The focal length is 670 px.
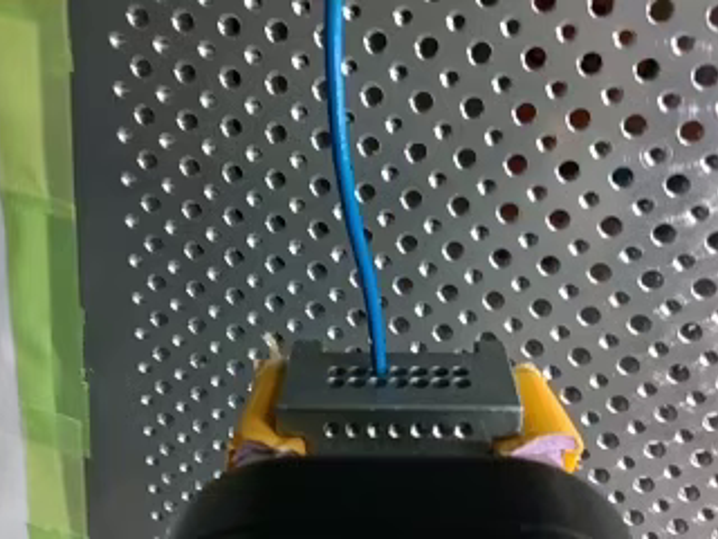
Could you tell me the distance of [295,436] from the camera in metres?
0.115

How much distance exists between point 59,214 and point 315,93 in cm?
14.3

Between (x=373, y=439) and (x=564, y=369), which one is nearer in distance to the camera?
(x=373, y=439)

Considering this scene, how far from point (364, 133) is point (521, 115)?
0.063 meters

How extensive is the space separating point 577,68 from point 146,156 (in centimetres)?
18.8

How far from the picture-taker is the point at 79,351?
36.1 centimetres

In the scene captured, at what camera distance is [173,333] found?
0.341 meters

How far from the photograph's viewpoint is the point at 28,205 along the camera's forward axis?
1.094ft

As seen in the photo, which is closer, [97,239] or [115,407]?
[97,239]

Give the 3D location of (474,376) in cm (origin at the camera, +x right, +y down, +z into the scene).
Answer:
(2.0, 1.9, 11.7)

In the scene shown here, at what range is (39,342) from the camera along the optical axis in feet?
1.199

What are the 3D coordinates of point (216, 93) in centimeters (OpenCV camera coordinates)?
(-5.9, -7.3, 28.7)

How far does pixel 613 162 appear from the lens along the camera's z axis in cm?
25.6

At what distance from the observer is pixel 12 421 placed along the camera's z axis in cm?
39.6

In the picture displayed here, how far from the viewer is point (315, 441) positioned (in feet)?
0.377

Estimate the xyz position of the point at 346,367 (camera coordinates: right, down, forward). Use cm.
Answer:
(-0.2, 1.8, 12.1)

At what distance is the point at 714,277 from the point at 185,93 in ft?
0.751

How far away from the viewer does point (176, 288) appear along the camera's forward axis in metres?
0.330

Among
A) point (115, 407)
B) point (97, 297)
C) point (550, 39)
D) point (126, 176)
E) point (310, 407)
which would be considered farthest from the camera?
point (115, 407)

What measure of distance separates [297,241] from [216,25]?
94 millimetres

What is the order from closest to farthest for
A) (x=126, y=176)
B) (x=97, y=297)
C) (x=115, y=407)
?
1. (x=126, y=176)
2. (x=97, y=297)
3. (x=115, y=407)

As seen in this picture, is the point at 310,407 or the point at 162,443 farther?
the point at 162,443
